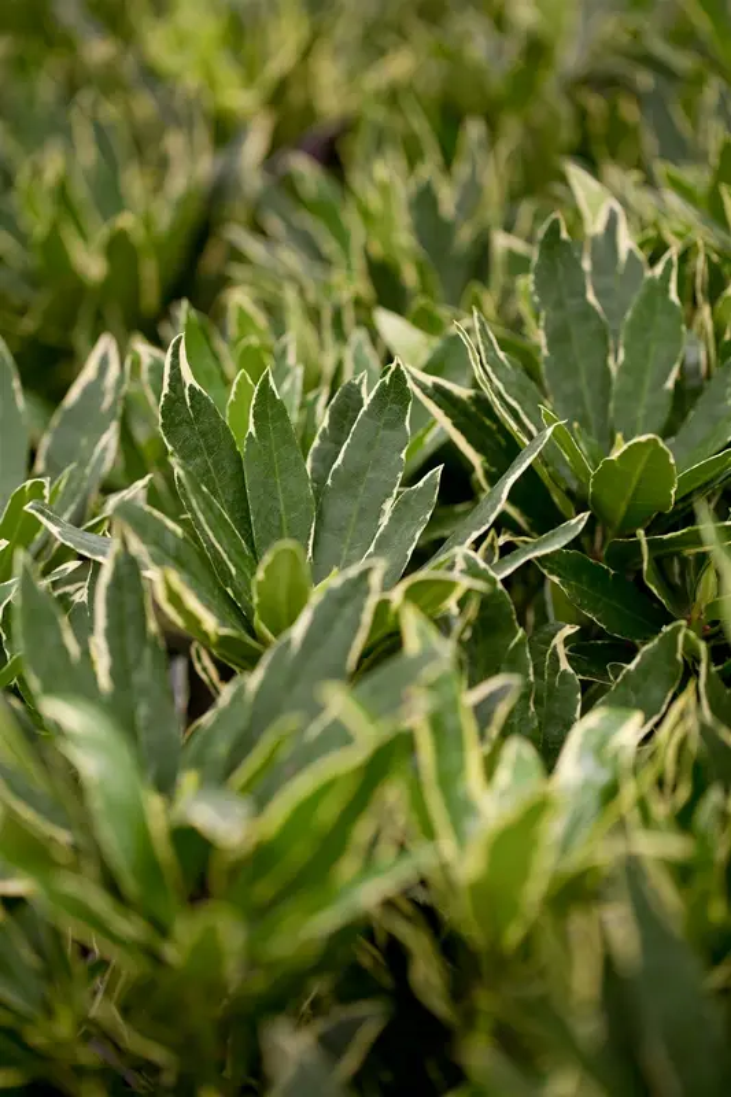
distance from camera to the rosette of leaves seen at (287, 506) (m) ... 0.460
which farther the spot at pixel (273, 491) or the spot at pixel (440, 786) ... spot at pixel (273, 491)
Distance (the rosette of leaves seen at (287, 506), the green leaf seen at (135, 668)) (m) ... 0.076
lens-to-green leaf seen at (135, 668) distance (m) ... 0.410
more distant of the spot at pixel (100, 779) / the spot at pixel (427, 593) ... spot at pixel (427, 593)
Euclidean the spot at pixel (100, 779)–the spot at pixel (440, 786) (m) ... 0.080
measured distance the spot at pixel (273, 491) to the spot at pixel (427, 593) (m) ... 0.065
